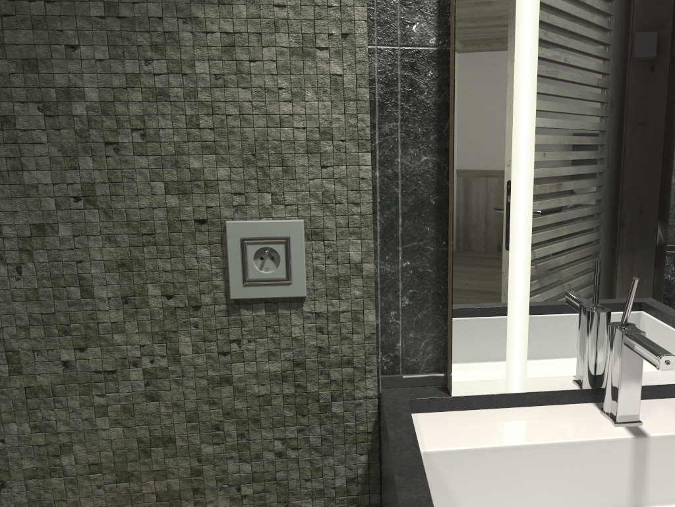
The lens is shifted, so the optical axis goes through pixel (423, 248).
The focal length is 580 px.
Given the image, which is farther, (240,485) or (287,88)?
(240,485)

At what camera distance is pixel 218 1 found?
0.87 m

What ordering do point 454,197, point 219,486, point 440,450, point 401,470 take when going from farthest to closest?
point 219,486 > point 454,197 > point 440,450 > point 401,470

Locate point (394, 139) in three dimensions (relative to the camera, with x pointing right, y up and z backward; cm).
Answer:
(-5, 18, -95)

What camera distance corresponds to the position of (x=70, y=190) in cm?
89

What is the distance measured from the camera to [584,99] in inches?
36.6

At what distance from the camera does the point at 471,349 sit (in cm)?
98

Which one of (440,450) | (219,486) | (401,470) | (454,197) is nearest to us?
(401,470)

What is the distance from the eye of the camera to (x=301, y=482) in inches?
40.6

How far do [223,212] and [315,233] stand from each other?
0.15 m

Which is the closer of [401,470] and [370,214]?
[401,470]

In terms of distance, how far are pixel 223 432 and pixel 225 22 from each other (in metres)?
0.67

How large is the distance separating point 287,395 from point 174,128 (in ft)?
1.57

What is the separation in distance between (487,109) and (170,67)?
0.49 metres

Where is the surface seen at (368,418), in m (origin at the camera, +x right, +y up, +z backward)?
(-0.10, -0.30, -1.02)

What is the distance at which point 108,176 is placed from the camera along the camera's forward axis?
0.90 meters

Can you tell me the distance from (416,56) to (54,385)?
31.4 inches

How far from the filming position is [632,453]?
3.00 feet

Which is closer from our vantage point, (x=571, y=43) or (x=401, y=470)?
(x=401, y=470)

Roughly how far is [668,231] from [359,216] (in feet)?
1.74

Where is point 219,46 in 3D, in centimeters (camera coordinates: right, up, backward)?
(-31, 31, -89)

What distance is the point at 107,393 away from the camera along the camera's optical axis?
0.96 meters

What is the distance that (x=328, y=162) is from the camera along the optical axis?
93 cm
